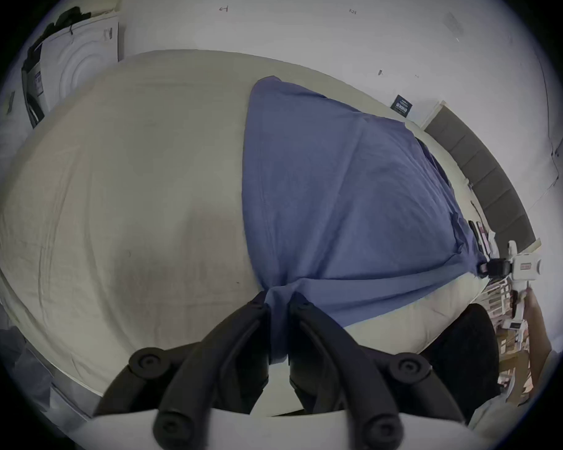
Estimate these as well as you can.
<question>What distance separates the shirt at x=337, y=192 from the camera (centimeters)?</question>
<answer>about 19.6 centimeters</answer>
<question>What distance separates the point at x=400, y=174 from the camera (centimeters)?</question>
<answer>about 27.0 centimeters</answer>
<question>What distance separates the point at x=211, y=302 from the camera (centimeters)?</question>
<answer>about 11.3 centimeters</answer>
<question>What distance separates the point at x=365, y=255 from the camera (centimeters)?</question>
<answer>about 17.3 centimeters</answer>
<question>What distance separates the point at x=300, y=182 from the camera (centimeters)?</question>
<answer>about 18.9 centimeters</answer>
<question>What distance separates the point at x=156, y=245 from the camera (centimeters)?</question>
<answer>about 11.5 centimeters</answer>
